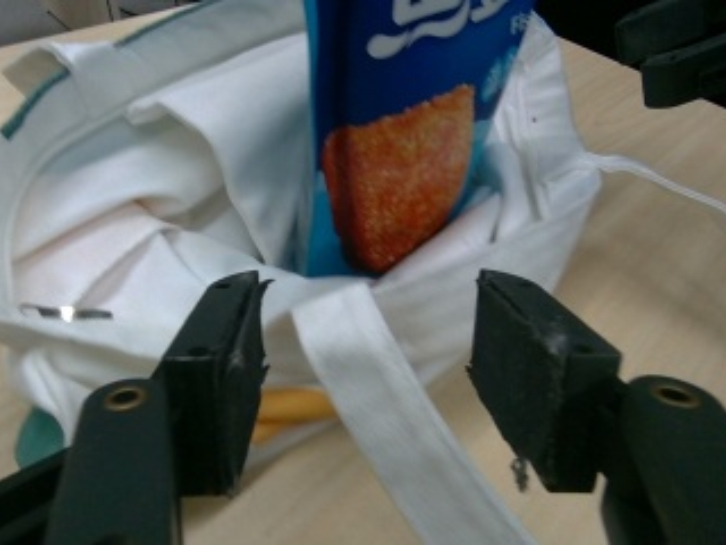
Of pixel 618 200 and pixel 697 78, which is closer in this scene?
pixel 697 78

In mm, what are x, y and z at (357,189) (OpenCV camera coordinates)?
(-2, -31, 185)

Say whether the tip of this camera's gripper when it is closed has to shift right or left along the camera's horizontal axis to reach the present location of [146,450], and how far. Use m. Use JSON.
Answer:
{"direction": "left", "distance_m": 0.028}

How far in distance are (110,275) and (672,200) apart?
0.354 metres

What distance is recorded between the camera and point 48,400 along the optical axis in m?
0.146

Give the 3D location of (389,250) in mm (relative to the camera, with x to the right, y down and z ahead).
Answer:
(11, -9, 214)

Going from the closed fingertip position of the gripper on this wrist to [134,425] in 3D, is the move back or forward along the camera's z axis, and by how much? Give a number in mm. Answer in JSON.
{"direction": "back", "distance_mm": 53}

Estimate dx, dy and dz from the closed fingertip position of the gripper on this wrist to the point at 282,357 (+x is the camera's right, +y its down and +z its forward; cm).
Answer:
(-3.1, 2.3, 6.2)

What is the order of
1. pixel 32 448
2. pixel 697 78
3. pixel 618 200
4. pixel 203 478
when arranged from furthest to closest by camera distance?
pixel 618 200
pixel 697 78
pixel 32 448
pixel 203 478

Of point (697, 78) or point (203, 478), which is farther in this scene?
point (697, 78)

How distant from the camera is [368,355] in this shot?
12.9cm

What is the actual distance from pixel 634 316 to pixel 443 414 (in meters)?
0.129

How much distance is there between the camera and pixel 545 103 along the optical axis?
310mm

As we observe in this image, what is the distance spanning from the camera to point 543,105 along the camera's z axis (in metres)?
0.309

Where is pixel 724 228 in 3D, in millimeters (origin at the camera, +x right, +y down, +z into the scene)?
(232, -29, 331)

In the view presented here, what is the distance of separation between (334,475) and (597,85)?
42.0 cm

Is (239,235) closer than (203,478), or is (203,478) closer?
(203,478)

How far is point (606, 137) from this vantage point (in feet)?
1.281

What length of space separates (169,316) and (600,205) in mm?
279

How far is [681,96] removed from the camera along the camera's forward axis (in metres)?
0.225

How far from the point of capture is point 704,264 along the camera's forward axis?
12.14 inches

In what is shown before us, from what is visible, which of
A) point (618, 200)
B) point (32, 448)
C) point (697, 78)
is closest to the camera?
point (32, 448)

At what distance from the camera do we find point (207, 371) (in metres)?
0.069

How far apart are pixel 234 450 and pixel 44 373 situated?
110 millimetres

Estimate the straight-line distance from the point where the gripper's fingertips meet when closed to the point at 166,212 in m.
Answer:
0.143

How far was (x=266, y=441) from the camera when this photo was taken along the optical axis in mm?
188

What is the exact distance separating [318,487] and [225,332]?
5.16 inches
